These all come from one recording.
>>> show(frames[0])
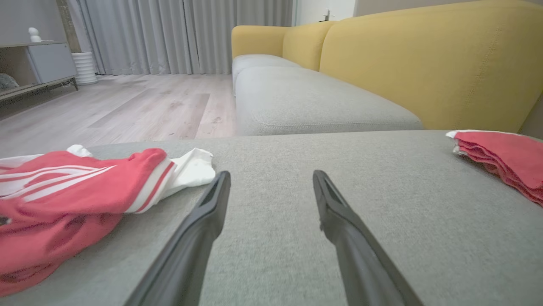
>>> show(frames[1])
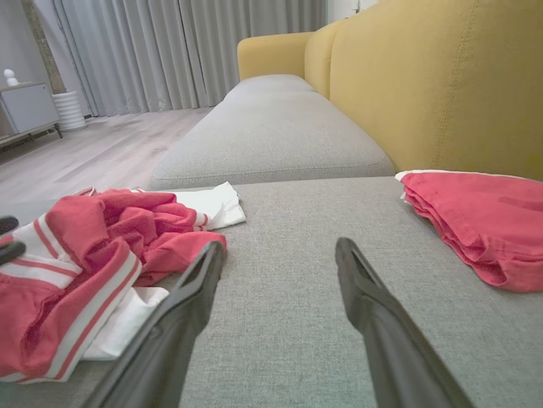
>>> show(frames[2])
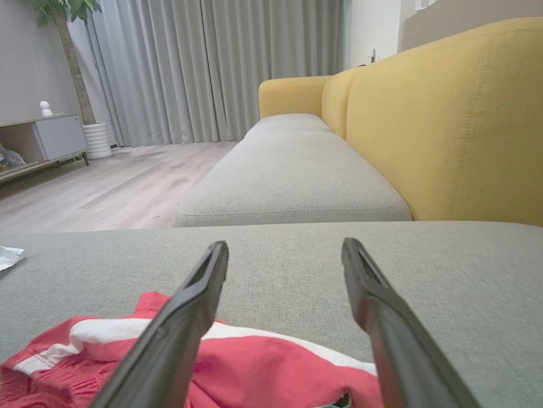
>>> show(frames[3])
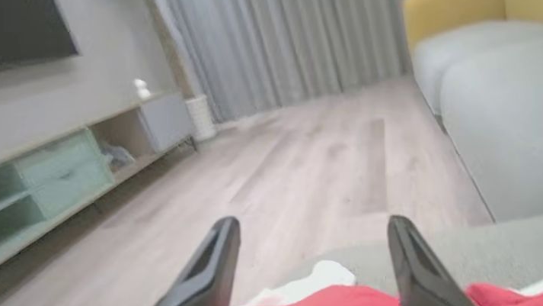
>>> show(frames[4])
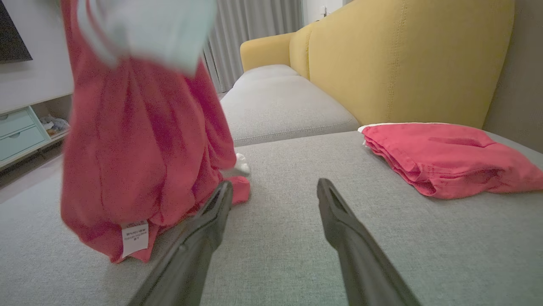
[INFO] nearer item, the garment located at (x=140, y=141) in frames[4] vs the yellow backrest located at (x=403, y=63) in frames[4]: the garment
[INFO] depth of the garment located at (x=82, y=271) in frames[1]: 0.18 metres
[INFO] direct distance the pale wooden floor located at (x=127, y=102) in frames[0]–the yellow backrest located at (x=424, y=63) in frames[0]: 2.16 metres
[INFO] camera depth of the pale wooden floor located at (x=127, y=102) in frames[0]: 1.83 metres
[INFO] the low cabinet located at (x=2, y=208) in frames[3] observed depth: 1.62 metres
